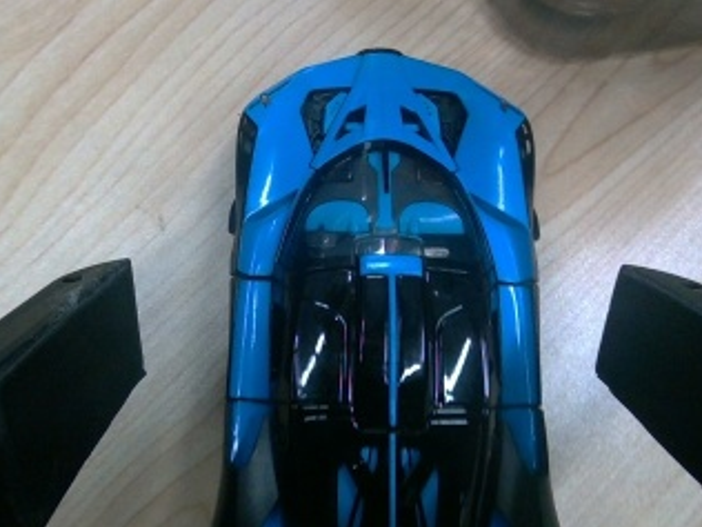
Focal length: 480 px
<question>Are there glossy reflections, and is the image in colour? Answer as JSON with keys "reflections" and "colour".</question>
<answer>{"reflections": true, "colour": true}</answer>
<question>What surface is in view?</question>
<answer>A light wood-grain surface.</answer>
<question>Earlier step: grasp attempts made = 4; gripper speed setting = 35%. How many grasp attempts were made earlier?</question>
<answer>4 attempts</answer>
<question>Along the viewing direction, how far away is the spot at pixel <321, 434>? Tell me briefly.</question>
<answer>The camera is separated from the spot at pixel <321, 434> by 8.6 centimetres.</answer>
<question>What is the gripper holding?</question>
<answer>Nothing; its jaws are open.</answer>
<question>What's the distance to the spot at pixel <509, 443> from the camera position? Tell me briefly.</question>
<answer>The camera is separated from the spot at pixel <509, 443> by 8.8 centimetres.</answer>
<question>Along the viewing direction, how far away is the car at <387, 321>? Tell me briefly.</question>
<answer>The camera sees the car at <387, 321> at a depth of 9.0 centimetres.</answer>
